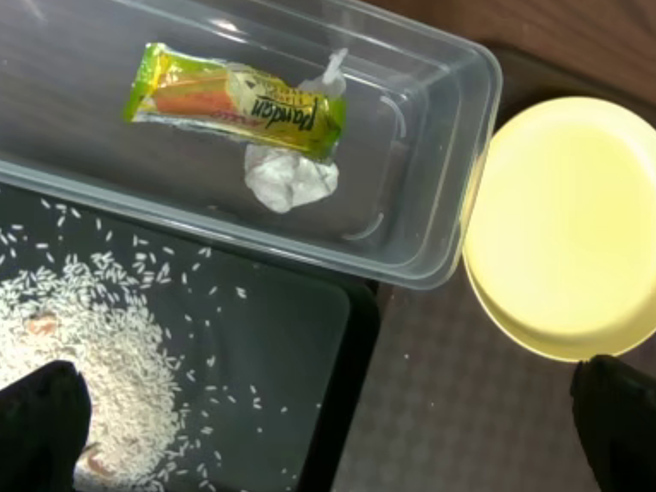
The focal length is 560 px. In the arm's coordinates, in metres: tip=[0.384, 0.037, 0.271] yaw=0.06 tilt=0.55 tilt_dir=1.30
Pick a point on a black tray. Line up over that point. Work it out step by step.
Black tray: pixel (290, 338)
Spot straight below the gripper: (239, 268)
Gap right in the image ≈ 0.035 m
Gap up in the image ≈ -0.046 m
Image right, in the arm's axes = (cos(yaw), sin(yaw)) = (cos(0.06), sin(0.06)) = (0.998, 0.060)
Image up, in the arm's axes = (-sin(yaw), cos(yaw)) = (-0.060, 0.998)
Move = gap right × image right + gap up × image up = 0.035 × (0.998, 0.060) + (-0.046) × (-0.060, 0.998) = (0.038, -0.044) m
Target = tip + move = (0.384, 0.037) + (0.038, -0.044) = (0.422, -0.007) m
Length of the move = √(0.038² + (-0.044)²) = 0.058 m
Already lined up (within 0.02 m)? 0.058 ≥ 0.02, so no
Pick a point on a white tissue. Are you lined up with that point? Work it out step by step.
White tissue: pixel (290, 180)
Spot straight below the gripper: (239, 268)
Gap right in the image ≈ 0.028 m
Gap up in the image ≈ 0.056 m
Image right, in the arm's axes = (cos(yaw), sin(yaw)) = (cos(0.06), sin(0.06)) = (0.998, 0.060)
Image up, in the arm's axes = (-sin(yaw), cos(yaw)) = (-0.060, 0.998)
Move = gap right × image right + gap up × image up = 0.028 × (0.998, 0.060) + 0.056 × (-0.060, 0.998) = (0.025, 0.058) m
Target = tip + move = (0.384, 0.037) + (0.025, 0.058) = (0.409, 0.095) m
Length of the move = √(0.025² + 0.058²) = 0.063 m
Lined up (within 0.02 m)? 0.063 ≥ 0.02, so no
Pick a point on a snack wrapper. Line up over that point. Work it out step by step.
Snack wrapper: pixel (194, 93)
Spot straight below the gripper: (239, 268)
Gap right in the image ≈ -0.031 m
Gap up in the image ≈ 0.108 m
Image right, in the arm's axes = (cos(yaw), sin(yaw)) = (cos(0.06), sin(0.06)) = (0.998, 0.060)
Image up, in the arm's axes = (-sin(yaw), cos(yaw)) = (-0.060, 0.998)
Move = gap right × image right + gap up × image up = -0.031 × (0.998, 0.060) + 0.108 × (-0.060, 0.998) = (-0.037, 0.106) m
Target = tip + move = (0.384, 0.037) + (-0.037, 0.106) = (0.347, 0.143) m
Length of the move = √((-0.037)² + 0.106²) = 0.112 m
Already lined up (within 0.02 m)? 0.112 ≥ 0.02, so no
